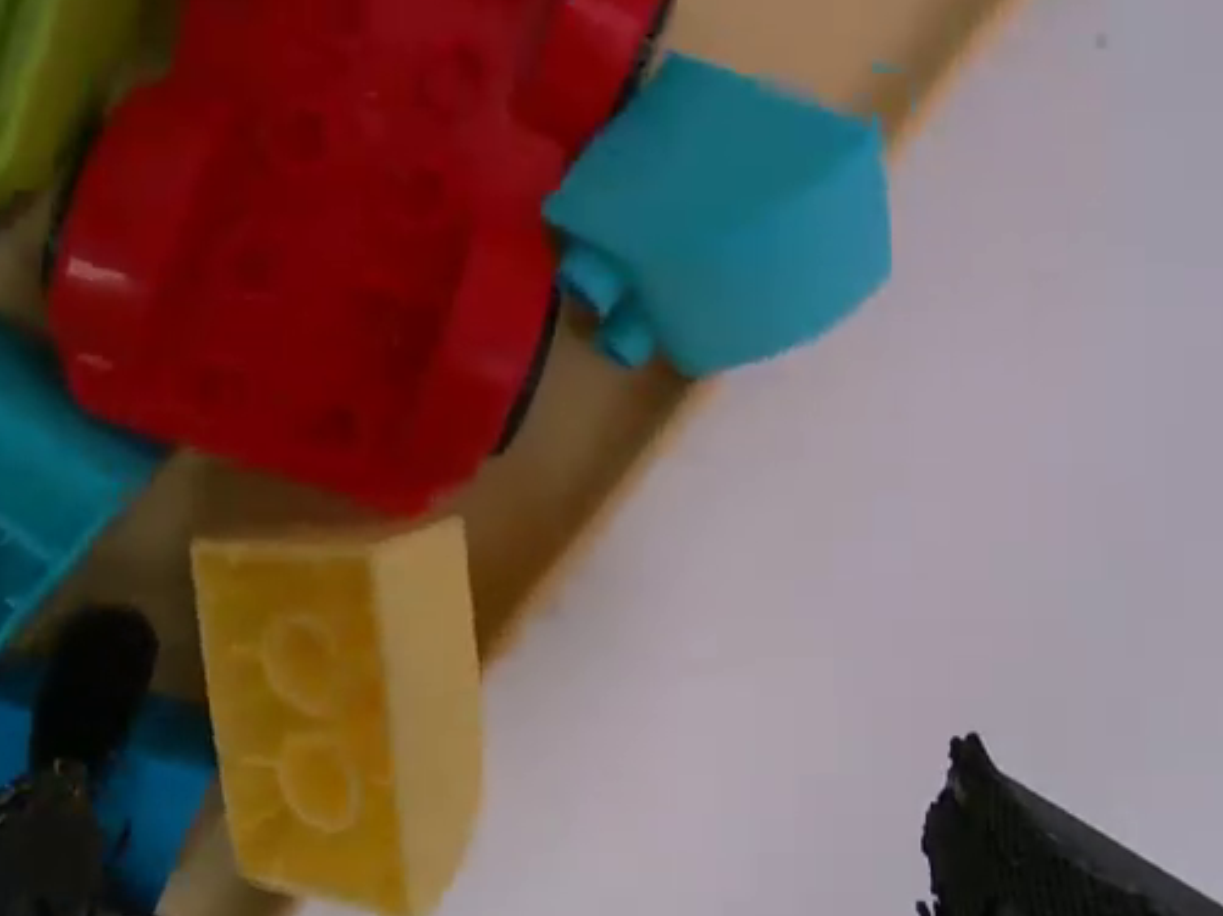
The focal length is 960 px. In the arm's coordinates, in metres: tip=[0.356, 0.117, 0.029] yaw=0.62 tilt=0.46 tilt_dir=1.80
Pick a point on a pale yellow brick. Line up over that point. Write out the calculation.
Pale yellow brick: pixel (344, 717)
Where the gripper would land: (468, 734)
Error right in the picture ≈ -0.016 m
Error up in the picture ≈ 0.003 m
Picture right, in the arm's axes = (cos(yaw), sin(yaw)) = (cos(0.62), sin(0.62)) = (0.814, 0.581)
Picture up, in the arm's axes = (-sin(yaw), cos(yaw)) = (-0.581, 0.814)
Move = error right × picture right + error up × picture up = -0.016 × (0.814, 0.581) + 0.003 × (-0.581, 0.814) = (-0.015, -0.007) m
Target = tip + move = (0.356, 0.117) + (-0.015, -0.007) = (0.341, 0.110) m
Length of the move = √((-0.015)² + (-0.007)²) = 0.017 m
Lined up before the move (within 0.02 m)? 0.017 < 0.02, so yes
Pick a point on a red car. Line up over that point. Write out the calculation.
Red car: pixel (349, 198)
Where the gripper would land: (468, 734)
Error right in the picture ≈ -0.014 m
Error up in the picture ≈ 0.066 m
Picture right, in the arm's axes = (cos(yaw), sin(yaw)) = (cos(0.62), sin(0.62)) = (0.814, 0.581)
Picture up, in the arm's axes = (-sin(yaw), cos(yaw)) = (-0.581, 0.814)
Move = error right × picture right + error up × picture up = -0.014 × (0.814, 0.581) + 0.066 × (-0.581, 0.814) = (-0.050, 0.046) m
Target = tip + move = (0.356, 0.117) + (-0.050, 0.046) = (0.306, 0.163) m
Length of the move = √((-0.050)² + 0.046²) = 0.068 m
Lined up before the move (within 0.02 m)? 0.068 ≥ 0.02, so no
